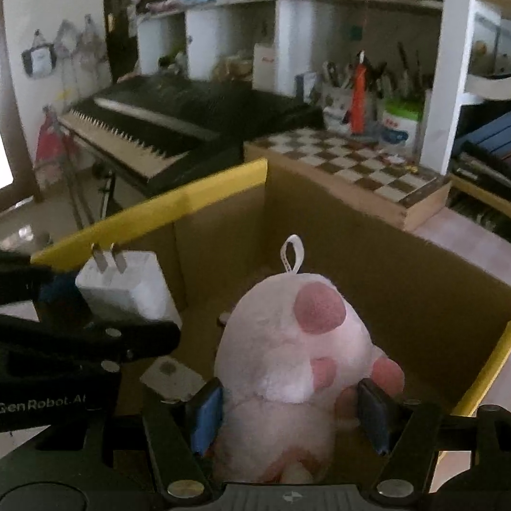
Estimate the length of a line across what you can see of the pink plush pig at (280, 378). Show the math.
Actual size ≈ 5.8 cm
Edge pixels: (225, 327), (336, 430)
Size in pixels = √((336 − 225)² + (430 − 327)²) = 151 px
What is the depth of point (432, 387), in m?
0.256
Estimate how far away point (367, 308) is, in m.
0.275
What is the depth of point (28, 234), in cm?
169.9
